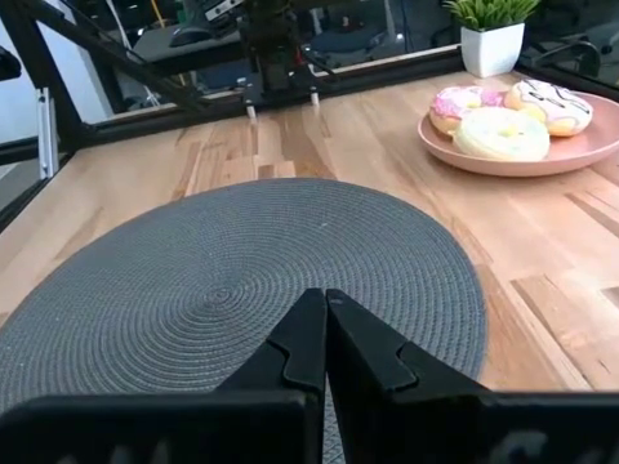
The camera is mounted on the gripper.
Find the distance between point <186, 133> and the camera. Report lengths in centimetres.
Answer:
68.8 centimetres
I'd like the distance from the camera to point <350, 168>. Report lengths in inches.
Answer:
18.9 inches
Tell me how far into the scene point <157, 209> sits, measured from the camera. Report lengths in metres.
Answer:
0.467 metres
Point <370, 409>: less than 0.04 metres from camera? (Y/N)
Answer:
N
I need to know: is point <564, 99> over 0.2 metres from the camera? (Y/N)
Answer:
Y
